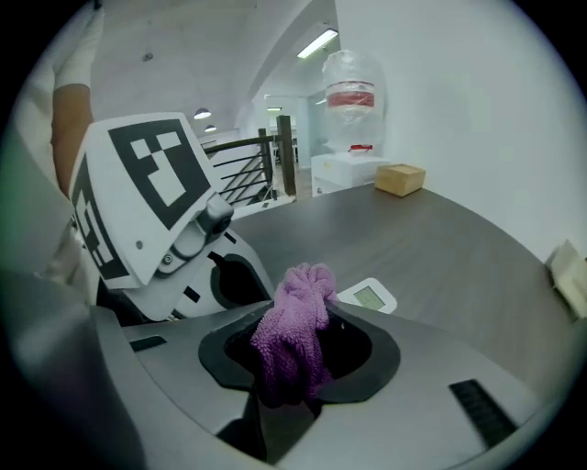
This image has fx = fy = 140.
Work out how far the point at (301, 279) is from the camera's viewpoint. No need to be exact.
11 centimeters

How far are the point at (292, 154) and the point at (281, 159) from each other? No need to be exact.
18 centimeters

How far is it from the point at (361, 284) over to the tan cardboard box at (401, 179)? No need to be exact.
41 centimeters

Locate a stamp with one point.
stamp not found

